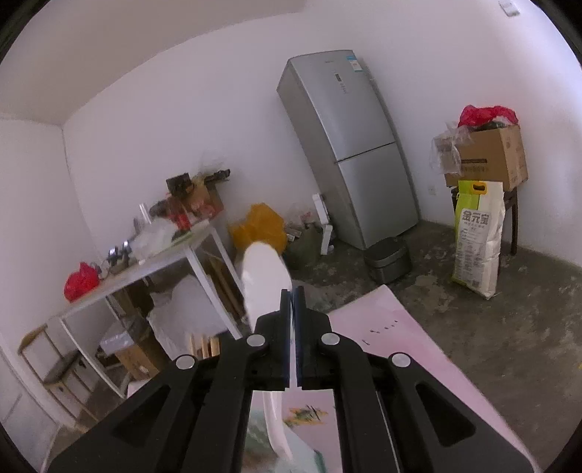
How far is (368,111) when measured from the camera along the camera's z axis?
1530mm

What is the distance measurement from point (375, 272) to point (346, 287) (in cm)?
24.8

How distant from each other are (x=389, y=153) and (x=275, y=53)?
1.59 meters

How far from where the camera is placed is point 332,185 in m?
1.83

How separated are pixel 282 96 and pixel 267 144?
0.50m

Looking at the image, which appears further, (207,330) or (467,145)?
(207,330)

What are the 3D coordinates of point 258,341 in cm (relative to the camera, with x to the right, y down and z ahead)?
(-1.2, 3.9, 7.9)

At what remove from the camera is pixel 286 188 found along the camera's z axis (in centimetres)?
211.0

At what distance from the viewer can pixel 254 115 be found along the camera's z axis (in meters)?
1.94

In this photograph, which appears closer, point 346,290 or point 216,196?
point 346,290

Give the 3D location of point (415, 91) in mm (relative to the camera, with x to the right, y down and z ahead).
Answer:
(895, -1046, 1207)

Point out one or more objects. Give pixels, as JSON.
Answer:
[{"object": "white spoon", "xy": [265, 281]}]

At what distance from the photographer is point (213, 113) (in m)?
1.87

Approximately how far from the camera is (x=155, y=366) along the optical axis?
1092 mm

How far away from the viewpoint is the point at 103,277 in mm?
1054

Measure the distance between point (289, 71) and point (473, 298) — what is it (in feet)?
6.30

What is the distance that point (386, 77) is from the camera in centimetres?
138.5

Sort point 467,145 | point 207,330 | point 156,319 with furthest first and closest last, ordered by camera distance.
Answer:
point 207,330
point 156,319
point 467,145
